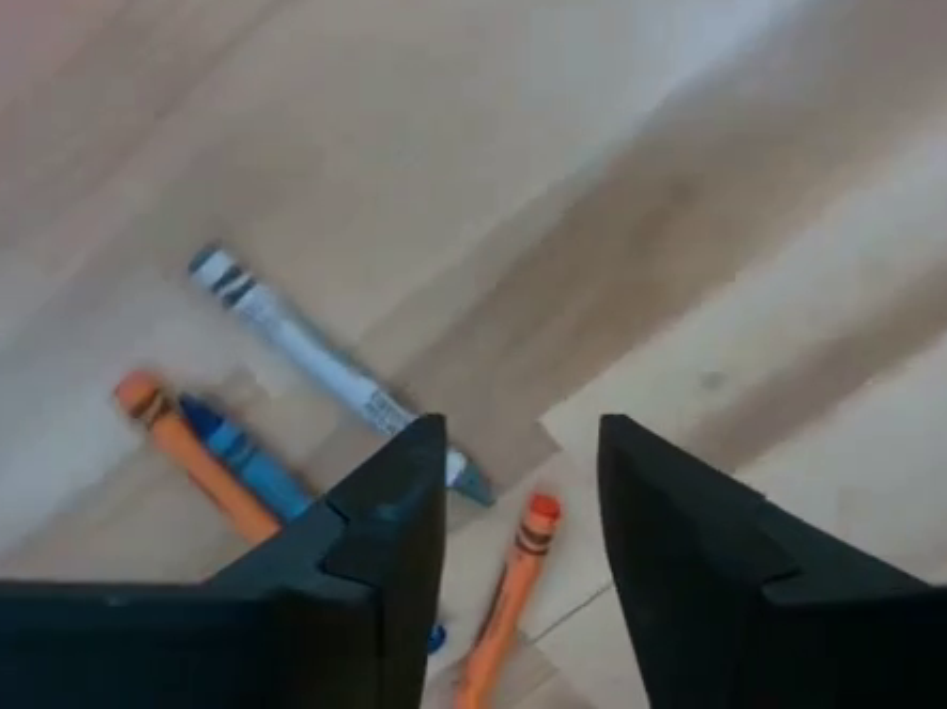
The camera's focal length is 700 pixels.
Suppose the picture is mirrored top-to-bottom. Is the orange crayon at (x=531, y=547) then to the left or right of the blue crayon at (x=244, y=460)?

right

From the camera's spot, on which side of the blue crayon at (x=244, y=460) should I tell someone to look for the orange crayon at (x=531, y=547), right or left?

right

